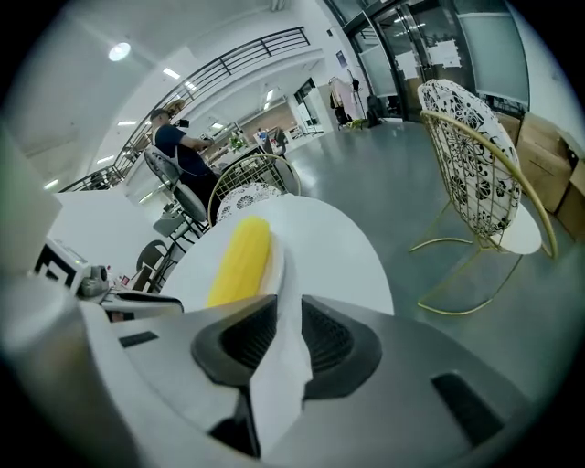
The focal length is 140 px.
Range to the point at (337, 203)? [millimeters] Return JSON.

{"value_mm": 1312}

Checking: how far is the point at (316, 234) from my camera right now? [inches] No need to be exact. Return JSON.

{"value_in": 7}

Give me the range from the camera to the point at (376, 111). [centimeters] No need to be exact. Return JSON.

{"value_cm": 244}

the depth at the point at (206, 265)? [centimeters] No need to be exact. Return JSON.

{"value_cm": 27}

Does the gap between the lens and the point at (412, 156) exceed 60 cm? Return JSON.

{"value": true}

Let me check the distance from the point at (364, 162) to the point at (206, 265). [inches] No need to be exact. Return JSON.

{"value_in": 83}

